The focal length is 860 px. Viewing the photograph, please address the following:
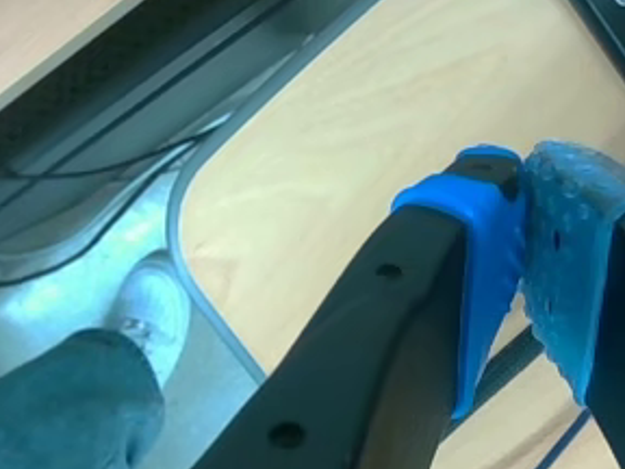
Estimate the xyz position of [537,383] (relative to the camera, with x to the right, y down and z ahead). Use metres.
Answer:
(0.116, 0.077, 0.439)

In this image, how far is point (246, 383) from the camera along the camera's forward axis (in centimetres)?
125.3

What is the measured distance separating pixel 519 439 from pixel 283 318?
0.14m

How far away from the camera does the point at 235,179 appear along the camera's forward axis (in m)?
0.43

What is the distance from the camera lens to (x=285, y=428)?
0.243 ft

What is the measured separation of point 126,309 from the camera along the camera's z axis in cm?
121.3

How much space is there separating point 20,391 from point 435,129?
738mm

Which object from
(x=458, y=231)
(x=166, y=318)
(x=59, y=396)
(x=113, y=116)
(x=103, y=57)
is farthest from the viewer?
(x=166, y=318)

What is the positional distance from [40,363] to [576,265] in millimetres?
1041

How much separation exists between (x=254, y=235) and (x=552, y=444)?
0.19 meters

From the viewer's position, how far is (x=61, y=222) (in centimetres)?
125.0

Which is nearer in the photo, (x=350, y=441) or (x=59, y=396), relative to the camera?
(x=350, y=441)

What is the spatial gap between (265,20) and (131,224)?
1.989ft

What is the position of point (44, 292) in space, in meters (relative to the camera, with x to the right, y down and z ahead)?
(-0.369, 0.077, 1.276)

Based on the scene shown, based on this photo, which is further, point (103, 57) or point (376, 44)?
point (103, 57)

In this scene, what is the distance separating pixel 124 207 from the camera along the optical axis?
4.057 ft

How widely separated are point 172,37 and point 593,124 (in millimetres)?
319

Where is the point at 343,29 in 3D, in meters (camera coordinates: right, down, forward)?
(0.016, -0.101, 0.417)

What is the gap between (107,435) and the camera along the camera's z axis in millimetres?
1059

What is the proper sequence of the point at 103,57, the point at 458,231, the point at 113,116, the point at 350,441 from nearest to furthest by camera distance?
the point at 350,441
the point at 458,231
the point at 103,57
the point at 113,116

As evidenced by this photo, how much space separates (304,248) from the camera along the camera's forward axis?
43.9 centimetres

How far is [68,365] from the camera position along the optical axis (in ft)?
3.56

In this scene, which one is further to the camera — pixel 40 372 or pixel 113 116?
pixel 40 372
